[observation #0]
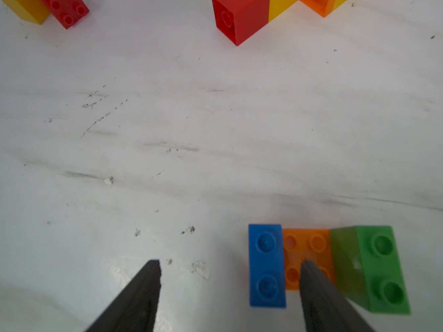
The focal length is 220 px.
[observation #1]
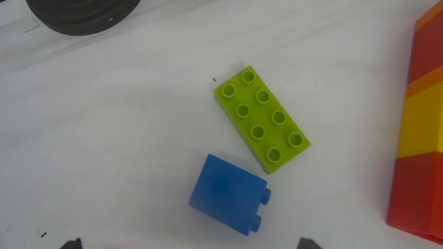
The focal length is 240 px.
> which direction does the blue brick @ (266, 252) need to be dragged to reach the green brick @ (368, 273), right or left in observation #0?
right
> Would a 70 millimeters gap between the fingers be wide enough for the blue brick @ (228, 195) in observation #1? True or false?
true
